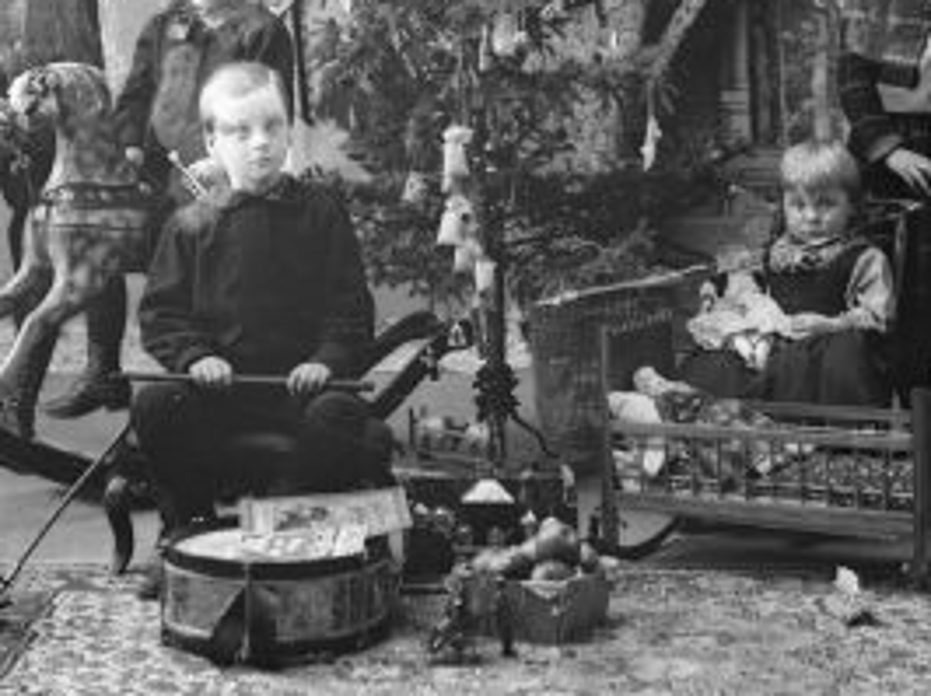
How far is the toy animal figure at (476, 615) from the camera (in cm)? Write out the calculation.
Edges: (466, 566), (466, 662)
Physical size: about 21.1 cm
Apparent size = 662 - 566 = 96 px
Focal length: about 2360 px
Depth = focal length * physical size / apparent size = 2360 * 21.1 / 96 = 518.7 cm
